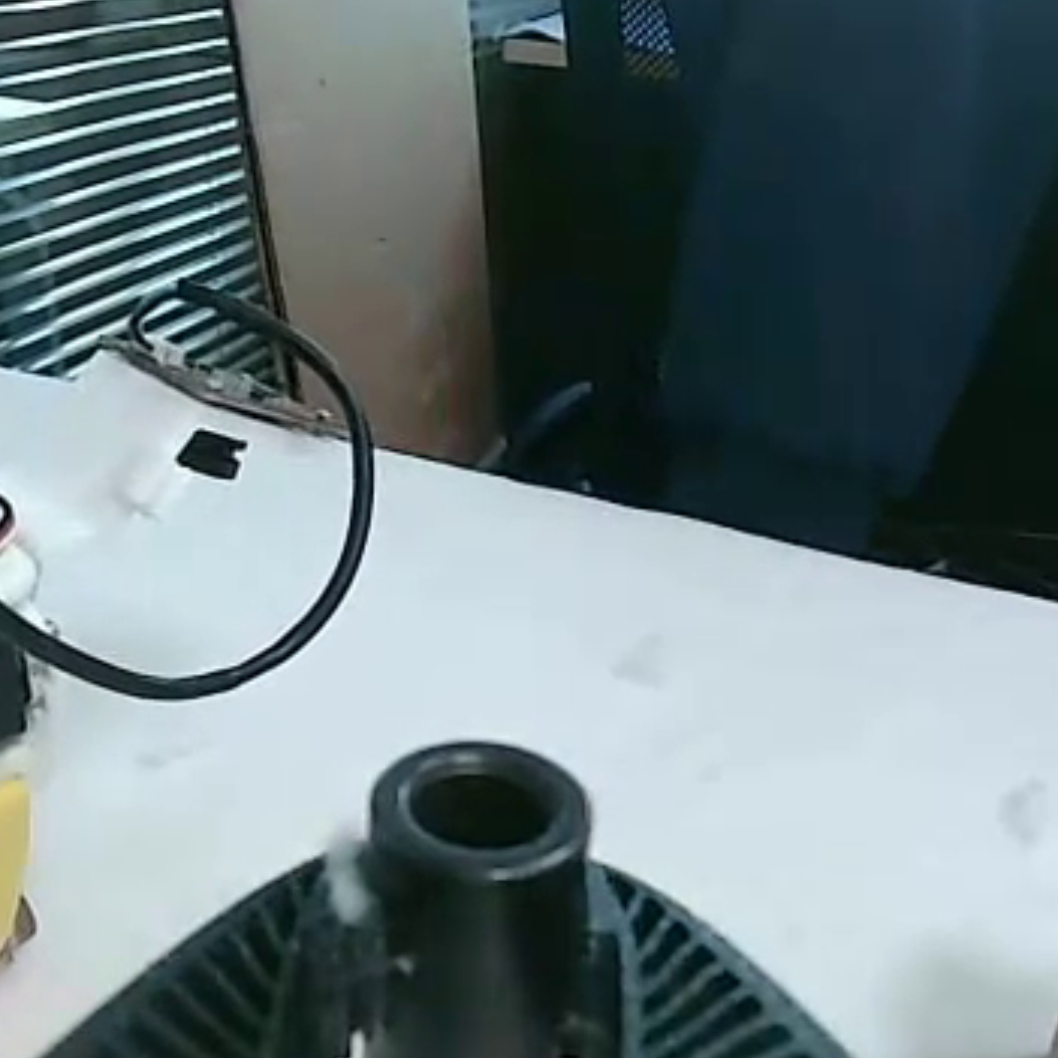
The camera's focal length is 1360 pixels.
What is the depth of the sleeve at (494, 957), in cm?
11.9
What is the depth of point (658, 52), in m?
0.507
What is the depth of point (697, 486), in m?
0.518
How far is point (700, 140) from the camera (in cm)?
48.7
